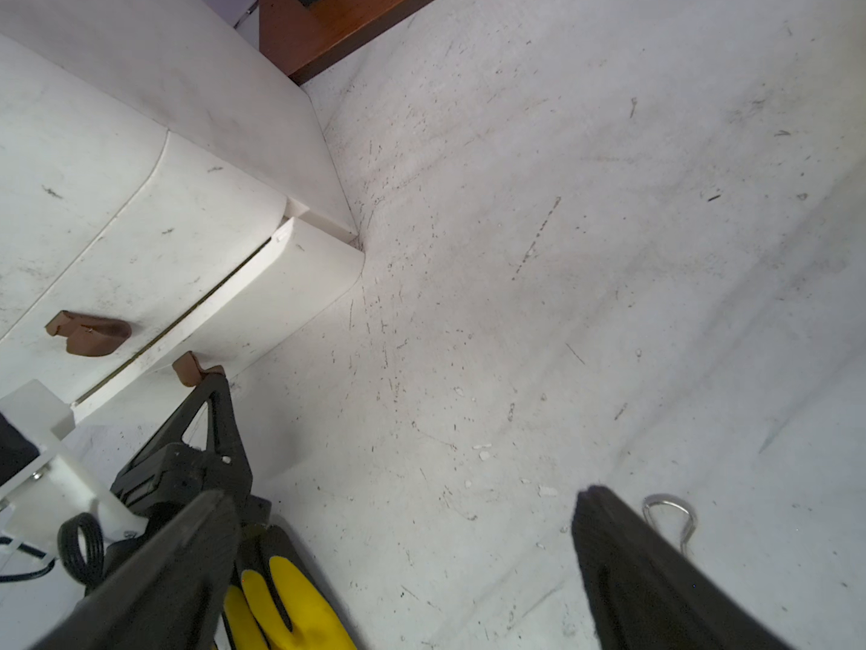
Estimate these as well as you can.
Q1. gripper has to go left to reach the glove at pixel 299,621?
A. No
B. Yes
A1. B

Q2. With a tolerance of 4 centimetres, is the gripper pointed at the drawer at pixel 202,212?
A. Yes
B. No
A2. B

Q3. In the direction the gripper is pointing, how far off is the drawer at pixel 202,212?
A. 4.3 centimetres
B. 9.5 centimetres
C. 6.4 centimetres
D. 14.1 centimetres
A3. D

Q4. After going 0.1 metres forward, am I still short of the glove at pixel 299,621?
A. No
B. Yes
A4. A

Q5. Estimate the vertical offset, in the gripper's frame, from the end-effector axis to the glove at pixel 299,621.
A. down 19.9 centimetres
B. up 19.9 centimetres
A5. A

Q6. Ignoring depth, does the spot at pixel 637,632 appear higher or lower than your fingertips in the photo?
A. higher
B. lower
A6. B

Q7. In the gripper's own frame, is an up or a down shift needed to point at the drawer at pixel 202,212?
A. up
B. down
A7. A

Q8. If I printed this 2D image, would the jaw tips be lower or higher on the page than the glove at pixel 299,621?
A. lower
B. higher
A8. B

